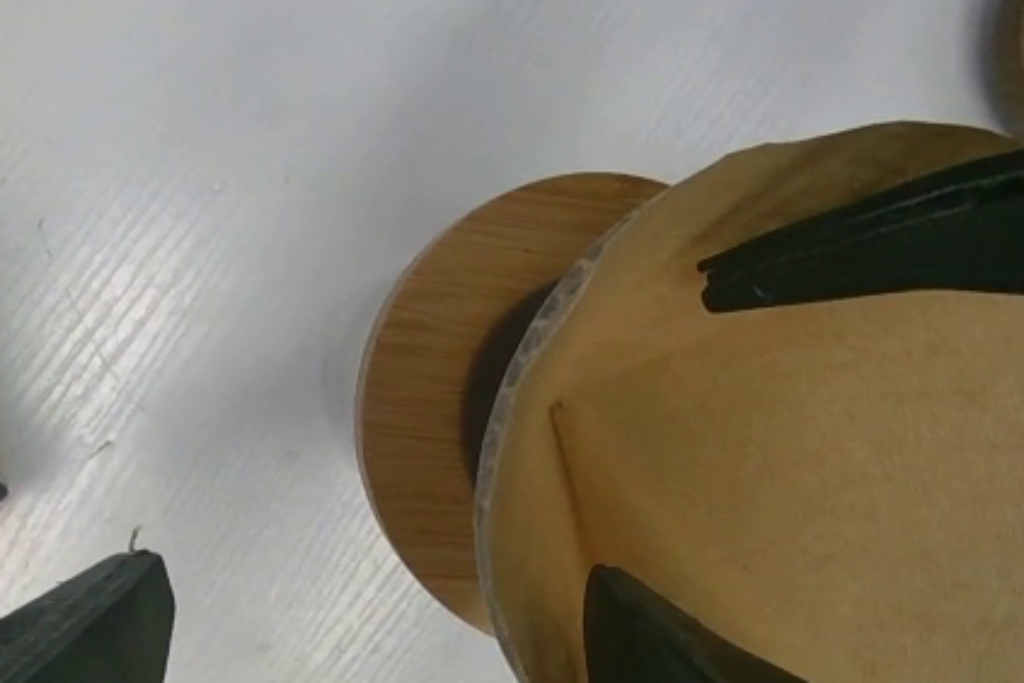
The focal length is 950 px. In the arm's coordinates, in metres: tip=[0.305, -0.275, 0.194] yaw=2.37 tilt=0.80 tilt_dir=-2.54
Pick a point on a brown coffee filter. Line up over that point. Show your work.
Brown coffee filter: at (872, 485)
Spot straight below the gripper: (289, 457)
Gap right in the image ≈ 0.077 m
Gap up in the image ≈ 0.015 m (measured parallel to the ground, though from here the point appears below the landing spot)
Image right, in the arm's axes = (cos(yaw), sin(yaw)) = (cos(2.37), sin(2.37)) = (-0.717, 0.697)
Image up, in the arm's axes = (-sin(yaw), cos(yaw)) = (-0.697, -0.717)
Move = gap right × image right + gap up × image up = 0.077 × (-0.717, 0.697) + 0.015 × (-0.697, -0.717) = (-0.066, 0.043) m
Target = tip + move = (0.305, -0.275) + (-0.066, 0.043) = (0.239, -0.232) m
Length of the move = √((-0.066)² + 0.043²) = 0.079 m
Lined up to begin with (within 0.02 m)? 0.079 ≥ 0.02, so no
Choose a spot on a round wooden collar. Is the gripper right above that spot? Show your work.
Round wooden collar: at (453, 318)
Spot straight below the gripper: (289, 457)
Gap right in the image ≈ 0.022 m
Gap up in the image ≈ 0.042 m
Image right, in the arm's axes = (cos(yaw), sin(yaw)) = (cos(2.37), sin(2.37)) = (-0.717, 0.697)
Image up, in the arm's axes = (-sin(yaw), cos(yaw)) = (-0.697, -0.717)
Move = gap right × image right + gap up × image up = 0.022 × (-0.717, 0.697) + 0.042 × (-0.697, -0.717) = (-0.045, -0.015) m
Target = tip + move = (0.305, -0.275) + (-0.045, -0.015) = (0.260, -0.290) m
Length of the move = √((-0.045)² + (-0.015)²) = 0.047 m
Lined up (within 0.02 m)? 0.047 ≥ 0.02, so no
